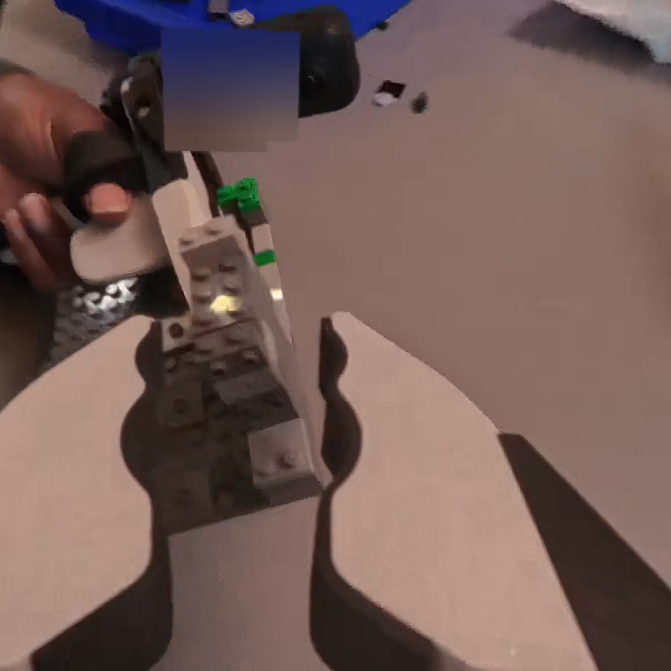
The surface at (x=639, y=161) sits 46.0 cm from the camera.
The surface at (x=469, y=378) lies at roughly 33.0 cm from the camera.
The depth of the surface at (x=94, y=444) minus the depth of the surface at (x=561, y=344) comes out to -26.5 cm.
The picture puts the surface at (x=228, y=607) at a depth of 24.3 cm.
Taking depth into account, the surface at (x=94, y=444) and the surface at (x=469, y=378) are 26.4 cm apart.
